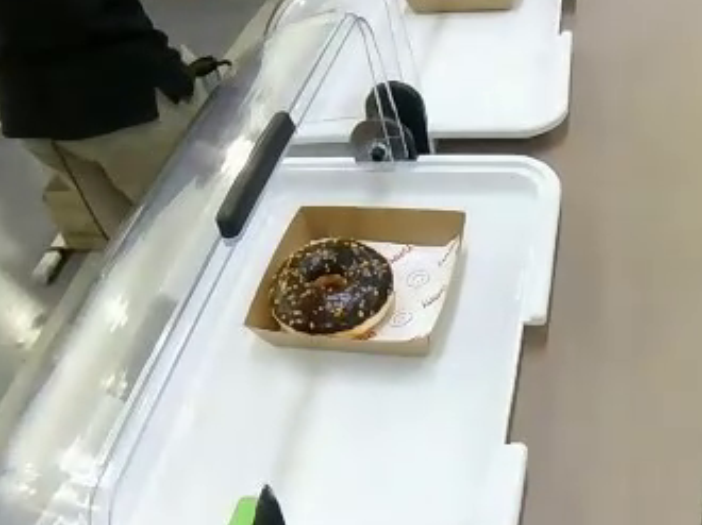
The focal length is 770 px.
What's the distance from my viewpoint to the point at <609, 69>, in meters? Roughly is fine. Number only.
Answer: 0.75
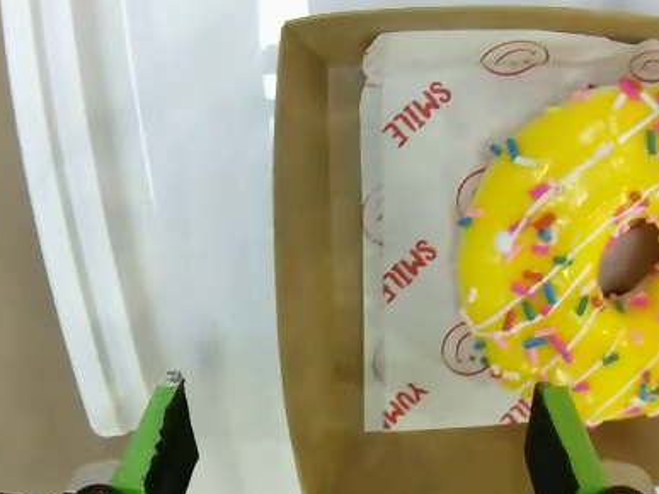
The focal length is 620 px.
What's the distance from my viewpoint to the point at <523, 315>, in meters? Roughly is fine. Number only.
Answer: 0.14
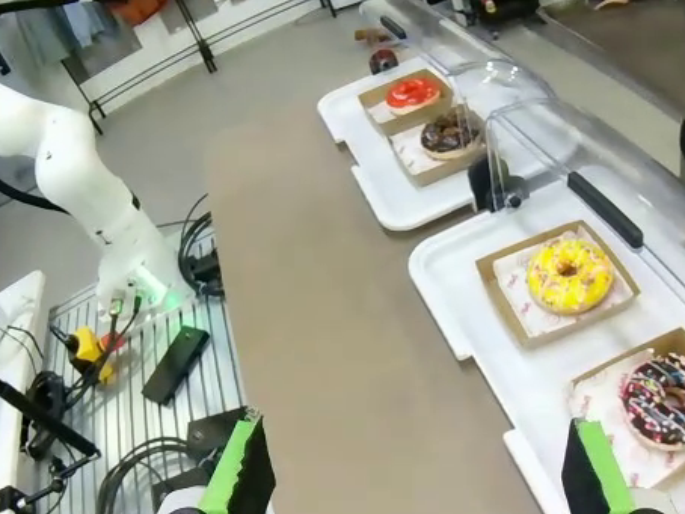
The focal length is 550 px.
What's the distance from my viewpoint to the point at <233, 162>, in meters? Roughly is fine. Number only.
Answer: 1.04
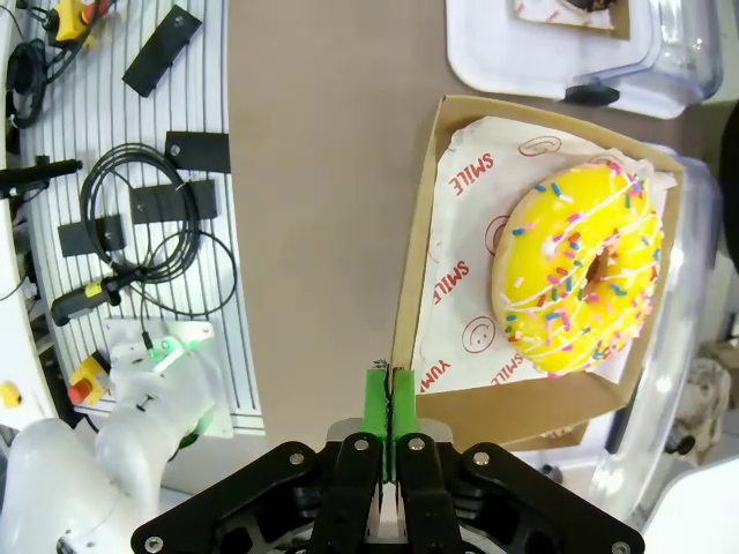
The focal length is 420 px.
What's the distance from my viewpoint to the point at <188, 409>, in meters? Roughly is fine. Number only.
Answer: 0.60
